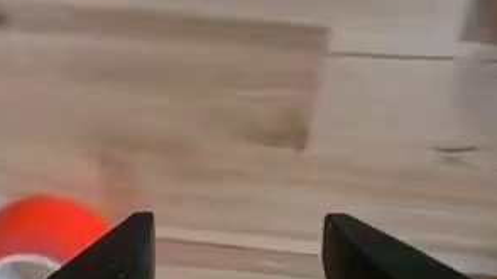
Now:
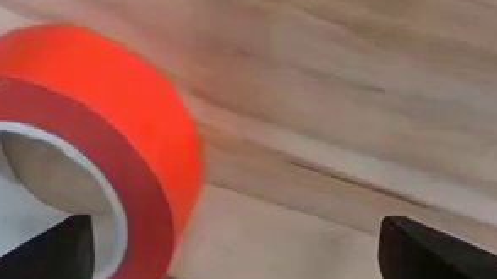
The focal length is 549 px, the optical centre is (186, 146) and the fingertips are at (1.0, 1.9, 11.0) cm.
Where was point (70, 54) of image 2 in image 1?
[42, 211]
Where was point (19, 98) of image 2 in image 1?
[22, 241]
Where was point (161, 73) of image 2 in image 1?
[88, 209]
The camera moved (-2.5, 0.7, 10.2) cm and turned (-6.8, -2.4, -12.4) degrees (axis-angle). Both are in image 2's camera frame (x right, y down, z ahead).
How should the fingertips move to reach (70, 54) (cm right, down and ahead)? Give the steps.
Match in image 1: (42, 211)
Lens distortion: small
Without the rotation = (42, 211) rotated by (6.8, 2.4, 12.4) degrees = (63, 116)
Parallax in y = 116 - 54 = 62 px
Pixels from centre = 116 - 146 = -30 px
Depth = (focal length * move down - pixels from centre * move ahead) / parallax = (549 * 0.7 - (-30) * 10.2) / 62 = (384.3 - (-306)) / 62 = 690.3 / 62 = 11.1 cm
Right of the camera = (x - centre x) * depth / focal length = (70 - 186) * 11.1 / 549 = -2.3 cm
Down from the camera = (y - centre y) * depth / focal length = (54 - 146) * 11.1 / 549 = -1.9 cm
From the fingertips = (right, down, depth) - fingertips = (-2.3, -1.9, 11.1) - (1.0, 1.9, 11.0) = (-3.3, -3.8, 0.1) cm
Is that point where the fingertips would close? no
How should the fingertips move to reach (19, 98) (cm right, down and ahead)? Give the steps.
Match in image 1: (22, 241)
Lens distortion: small
Without the rotation = (22, 241) rotated by (6.8, 2.4, 12.4) degrees = (39, 141)
Parallax in y = 141 - 98 = 43 px
Pixels from centre = 141 - 146 = -5 px
Depth = (focal length * move down - pixels from centre * move ahead) / parallax = (549 * 0.7 - (-5) * 10.2) / 43 = (384.3 - (-51)) / 43 = 435.3 / 43 = 10.1 cm
Right of the camera = (x - centre x) * depth / focal length = (19 - 186) * 10.1 / 549 = -3.1 cm
Down from the camera = (y - centre y) * depth / focal length = (98 - 146) * 10.1 / 549 = -0.9 cm
From the fingertips = (right, down, depth) - fingertips = (-3.1, -0.9, 10.1) - (1.0, 1.9, 11.0) = (-4.1, -2.8, -0.9) cm
Is that point where the fingertips would close? no
